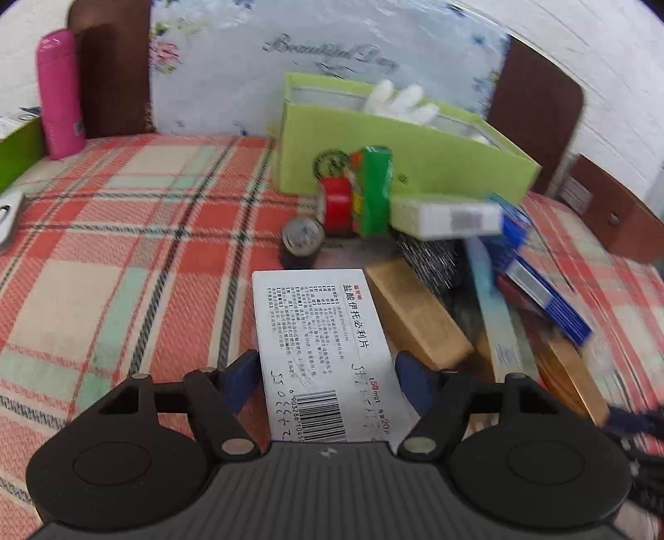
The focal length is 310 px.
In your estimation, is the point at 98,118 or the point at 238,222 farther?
the point at 98,118

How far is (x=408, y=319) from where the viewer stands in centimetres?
17.3

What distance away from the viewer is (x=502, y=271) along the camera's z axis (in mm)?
179

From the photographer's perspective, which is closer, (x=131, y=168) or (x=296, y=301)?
(x=296, y=301)

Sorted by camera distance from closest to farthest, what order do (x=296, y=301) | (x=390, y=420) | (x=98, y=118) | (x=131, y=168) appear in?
(x=390, y=420), (x=296, y=301), (x=131, y=168), (x=98, y=118)

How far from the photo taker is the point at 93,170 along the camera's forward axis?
26.2cm

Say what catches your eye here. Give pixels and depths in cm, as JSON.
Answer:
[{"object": "white box", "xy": [320, 332], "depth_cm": 14.7}]

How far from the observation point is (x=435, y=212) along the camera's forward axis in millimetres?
170

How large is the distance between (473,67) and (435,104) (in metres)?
0.088

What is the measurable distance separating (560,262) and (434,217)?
275 mm

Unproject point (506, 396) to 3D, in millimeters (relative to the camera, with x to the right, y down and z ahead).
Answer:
(55, 35, 78)

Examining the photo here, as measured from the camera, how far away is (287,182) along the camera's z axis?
10.39 inches

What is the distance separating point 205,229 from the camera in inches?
8.89

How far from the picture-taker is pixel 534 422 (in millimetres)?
60

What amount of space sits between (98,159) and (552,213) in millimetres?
664

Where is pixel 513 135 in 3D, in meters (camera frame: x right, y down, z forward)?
(0.304, -0.238, 0.395)

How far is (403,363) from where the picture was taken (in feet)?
0.434

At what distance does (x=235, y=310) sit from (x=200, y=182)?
0.155 m
